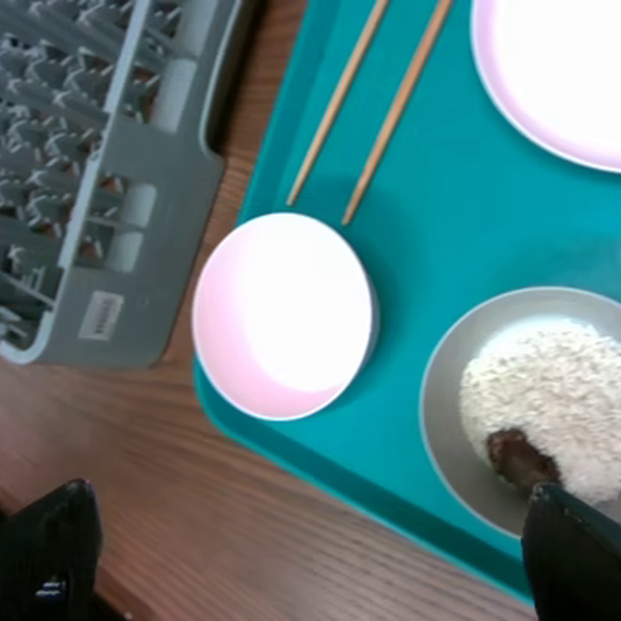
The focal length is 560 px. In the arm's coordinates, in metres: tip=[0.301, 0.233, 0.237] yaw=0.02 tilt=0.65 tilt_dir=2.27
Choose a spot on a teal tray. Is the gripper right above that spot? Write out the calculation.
Teal tray: pixel (489, 218)
Where the gripper would land: (493, 396)
Error right in the image: about -0.002 m
Error up in the image: about 0.099 m
Image right, in the arm's axes = (cos(yaw), sin(yaw)) = (cos(0.02), sin(0.02)) = (1.000, 0.020)
Image up, in the arm's axes = (-sin(yaw), cos(yaw)) = (-0.020, 1.000)
Move = error right * image right + error up * image up = -0.002 * (1.000, 0.020) + 0.099 * (-0.020, 1.000) = (-0.004, 0.099) m
New position = tip + move = (0.301, 0.233) + (-0.004, 0.099) = (0.297, 0.332) m
Distance to move = sqrt((-0.004)^2 + 0.099^2) = 0.099 m
Lined up (within 0.02 m)? 0.099 >= 0.02, so no
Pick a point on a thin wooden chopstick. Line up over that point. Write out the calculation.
Thin wooden chopstick: pixel (414, 75)
Where the gripper would land: (493, 396)
Error right in the image: about -0.044 m
Error up in the image: about 0.191 m
Image right, in the arm's axes = (cos(yaw), sin(yaw)) = (cos(0.02), sin(0.02)) = (1.000, 0.020)
Image up, in the arm's axes = (-sin(yaw), cos(yaw)) = (-0.020, 1.000)
Move = error right * image right + error up * image up = -0.044 * (1.000, 0.020) + 0.191 * (-0.020, 1.000) = (-0.048, 0.190) m
New position = tip + move = (0.301, 0.233) + (-0.048, 0.190) = (0.253, 0.423) m
Distance to move = sqrt((-0.048)^2 + 0.190^2) = 0.196 m
Lined up to begin with (within 0.02 m)? 0.196 >= 0.02, so no
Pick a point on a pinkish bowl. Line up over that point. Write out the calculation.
Pinkish bowl: pixel (285, 301)
Where the gripper would land: (493, 396)
Error right in the image: about -0.129 m
Error up in the image: about 0.056 m
Image right, in the arm's axes = (cos(yaw), sin(yaw)) = (cos(0.02), sin(0.02)) = (1.000, 0.020)
Image up, in the arm's axes = (-sin(yaw), cos(yaw)) = (-0.020, 1.000)
Move = error right * image right + error up * image up = -0.129 * (1.000, 0.020) + 0.056 * (-0.020, 1.000) = (-0.130, 0.053) m
New position = tip + move = (0.301, 0.233) + (-0.130, 0.053) = (0.171, 0.286) m
Distance to move = sqrt((-0.130)^2 + 0.053^2) = 0.140 m
Lined up to begin with (within 0.02 m)? 0.140 >= 0.02, so no
